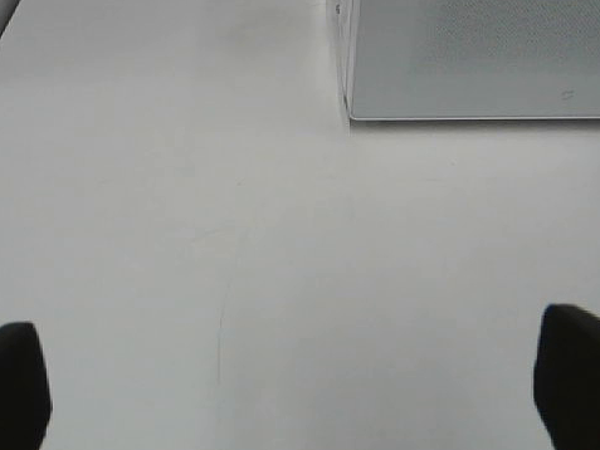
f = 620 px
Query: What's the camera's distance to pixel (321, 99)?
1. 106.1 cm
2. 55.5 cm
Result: 2
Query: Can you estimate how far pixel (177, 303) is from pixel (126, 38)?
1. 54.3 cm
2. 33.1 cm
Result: 2
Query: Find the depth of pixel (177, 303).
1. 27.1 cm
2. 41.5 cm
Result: 2
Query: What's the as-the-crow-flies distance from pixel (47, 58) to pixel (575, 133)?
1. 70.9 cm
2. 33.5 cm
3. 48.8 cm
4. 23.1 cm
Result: 3
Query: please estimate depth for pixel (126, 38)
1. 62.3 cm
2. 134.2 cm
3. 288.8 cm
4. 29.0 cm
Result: 1
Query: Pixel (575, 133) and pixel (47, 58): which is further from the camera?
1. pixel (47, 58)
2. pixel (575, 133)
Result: 1
